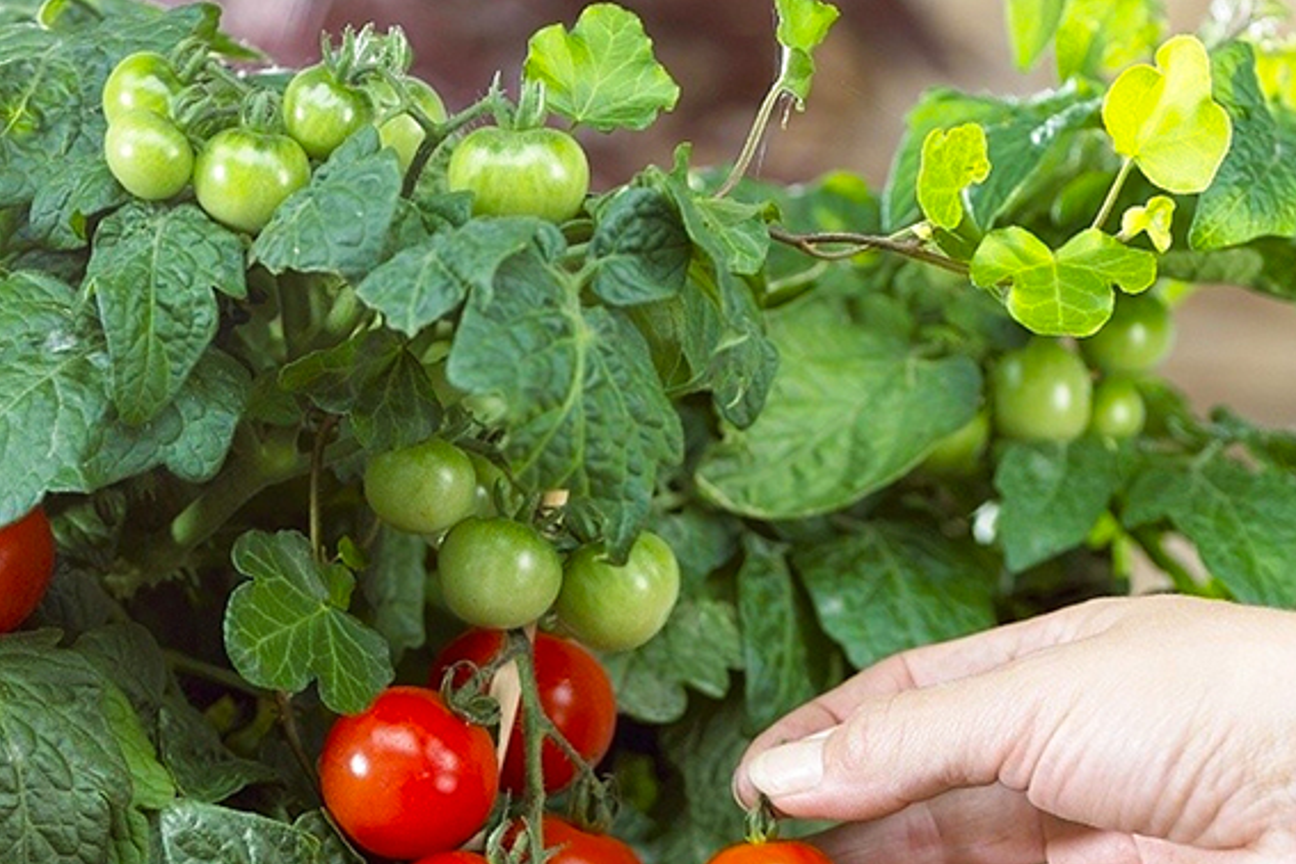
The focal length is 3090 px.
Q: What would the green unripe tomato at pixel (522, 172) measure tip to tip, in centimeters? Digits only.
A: 2.4
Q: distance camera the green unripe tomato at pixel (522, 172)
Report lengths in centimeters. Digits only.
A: 54.2
